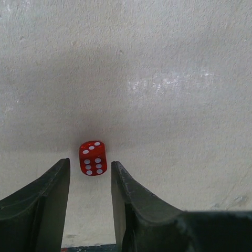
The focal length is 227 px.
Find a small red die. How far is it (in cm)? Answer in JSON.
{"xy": [92, 157], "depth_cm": 15.2}
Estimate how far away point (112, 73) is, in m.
0.13
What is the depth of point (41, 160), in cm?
16.6
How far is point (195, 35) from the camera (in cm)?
12.5
